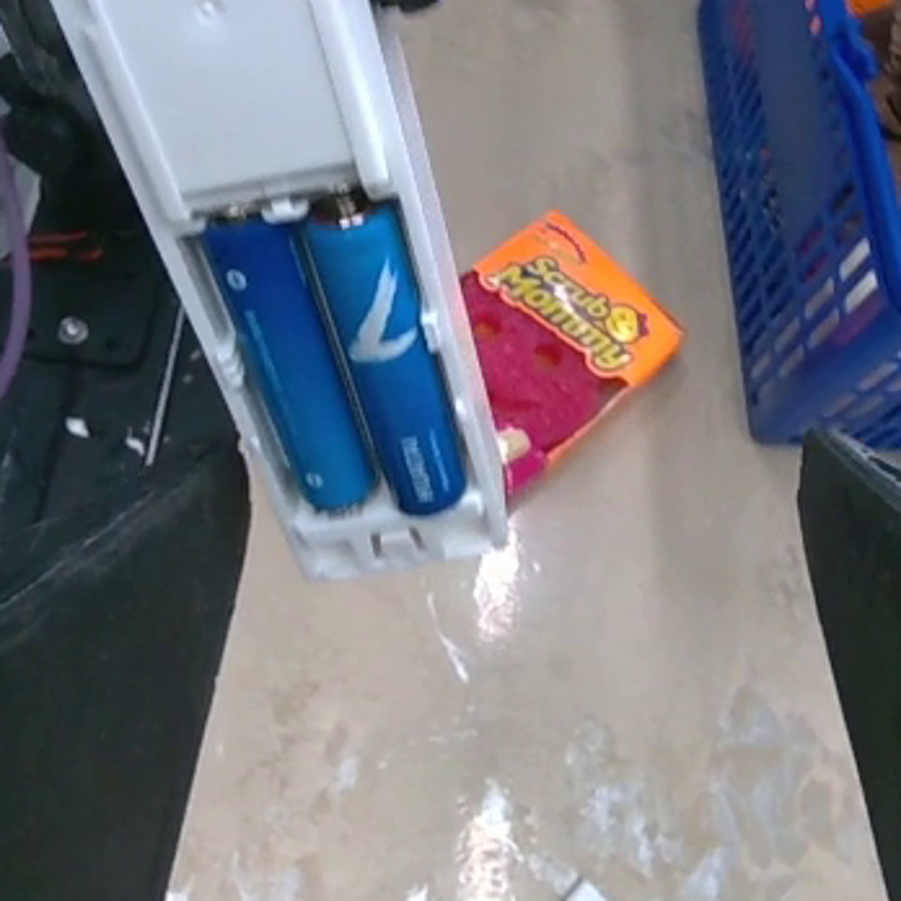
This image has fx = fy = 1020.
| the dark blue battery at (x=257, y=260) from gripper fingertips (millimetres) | 54 |
